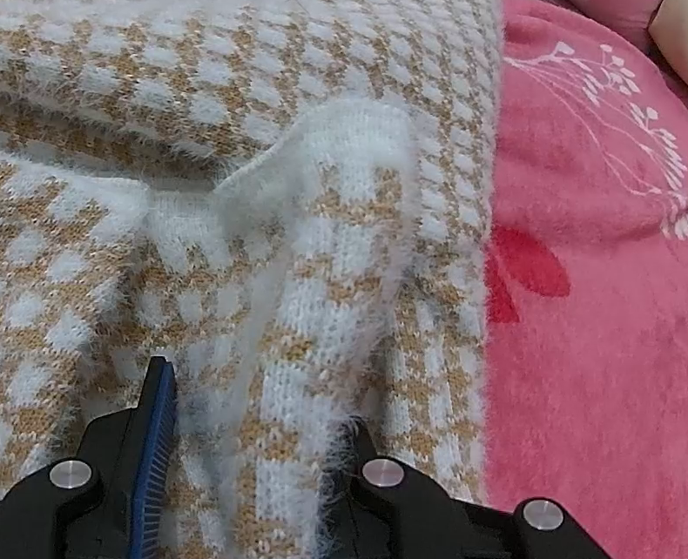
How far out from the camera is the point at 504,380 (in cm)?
16.5

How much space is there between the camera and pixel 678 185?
12.32 inches

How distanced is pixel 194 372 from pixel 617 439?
0.151 m

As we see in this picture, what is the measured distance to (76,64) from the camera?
104mm

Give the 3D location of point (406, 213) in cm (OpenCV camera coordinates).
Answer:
(1.1, -1.1, 9.4)

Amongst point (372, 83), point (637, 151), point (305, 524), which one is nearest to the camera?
point (305, 524)

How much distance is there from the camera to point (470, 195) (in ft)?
0.516

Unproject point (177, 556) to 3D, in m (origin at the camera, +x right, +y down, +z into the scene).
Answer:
(-0.031, 0.057, 0.095)

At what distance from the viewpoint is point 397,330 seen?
121mm

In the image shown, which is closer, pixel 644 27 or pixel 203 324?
pixel 203 324

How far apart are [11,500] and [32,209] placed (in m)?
0.064

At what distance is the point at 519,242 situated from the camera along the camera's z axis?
204 millimetres

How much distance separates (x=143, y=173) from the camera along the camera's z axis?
12.2 centimetres

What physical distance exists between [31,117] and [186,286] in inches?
2.35

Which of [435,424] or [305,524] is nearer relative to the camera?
[305,524]

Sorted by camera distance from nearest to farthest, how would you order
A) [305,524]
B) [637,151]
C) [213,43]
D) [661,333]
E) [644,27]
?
[305,524]
[213,43]
[661,333]
[637,151]
[644,27]

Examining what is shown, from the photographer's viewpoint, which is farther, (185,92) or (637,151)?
(637,151)

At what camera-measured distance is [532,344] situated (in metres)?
0.178

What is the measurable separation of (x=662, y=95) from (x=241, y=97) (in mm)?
444

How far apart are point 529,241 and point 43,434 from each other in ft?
0.603

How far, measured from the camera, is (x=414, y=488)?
3.14 inches

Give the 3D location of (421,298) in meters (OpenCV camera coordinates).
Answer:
(0.019, 0.005, 0.131)

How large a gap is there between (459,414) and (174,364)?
0.210ft
